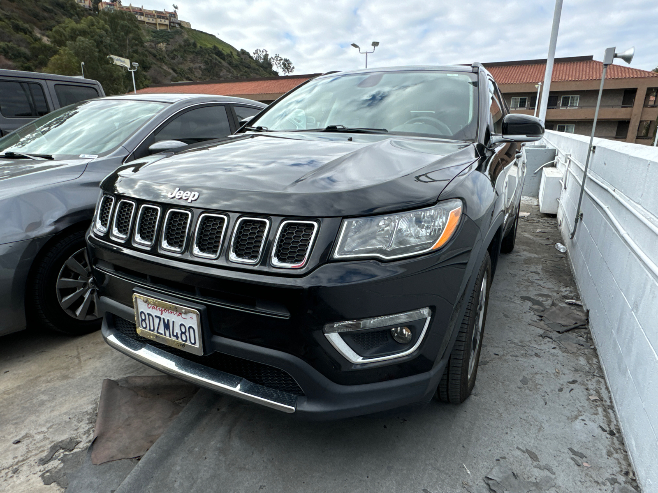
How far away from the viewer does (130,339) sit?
6.16 ft

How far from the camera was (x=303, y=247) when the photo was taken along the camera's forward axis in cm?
139

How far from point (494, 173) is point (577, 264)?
7.14ft

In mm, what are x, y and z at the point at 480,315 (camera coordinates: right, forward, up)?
(774, 2133, -353)

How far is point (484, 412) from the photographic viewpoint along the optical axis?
6.68 feet

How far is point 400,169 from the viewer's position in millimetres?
1628

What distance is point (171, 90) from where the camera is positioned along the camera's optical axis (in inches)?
1642

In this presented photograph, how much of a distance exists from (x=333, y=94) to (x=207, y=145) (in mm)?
1037

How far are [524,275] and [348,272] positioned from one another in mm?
3198

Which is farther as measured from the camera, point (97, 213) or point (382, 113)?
point (382, 113)

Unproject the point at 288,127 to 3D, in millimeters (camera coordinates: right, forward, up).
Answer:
(-264, 2732, 779)

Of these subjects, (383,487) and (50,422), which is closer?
(383,487)

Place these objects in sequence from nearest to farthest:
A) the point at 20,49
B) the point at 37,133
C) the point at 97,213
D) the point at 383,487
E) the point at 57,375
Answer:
the point at 383,487
the point at 97,213
the point at 57,375
the point at 37,133
the point at 20,49

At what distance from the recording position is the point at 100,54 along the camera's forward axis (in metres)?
54.0

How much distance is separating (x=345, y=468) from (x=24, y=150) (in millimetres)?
3295

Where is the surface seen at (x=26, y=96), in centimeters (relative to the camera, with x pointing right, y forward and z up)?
(-389, 539, 193)

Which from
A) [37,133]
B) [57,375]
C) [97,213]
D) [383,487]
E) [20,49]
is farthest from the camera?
[20,49]

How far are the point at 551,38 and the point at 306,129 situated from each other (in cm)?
1262

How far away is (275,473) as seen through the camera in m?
1.69

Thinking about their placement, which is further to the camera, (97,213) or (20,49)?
(20,49)

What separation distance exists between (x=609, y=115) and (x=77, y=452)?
45.0 m

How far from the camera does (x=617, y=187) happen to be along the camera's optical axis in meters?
2.73

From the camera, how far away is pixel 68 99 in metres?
5.79
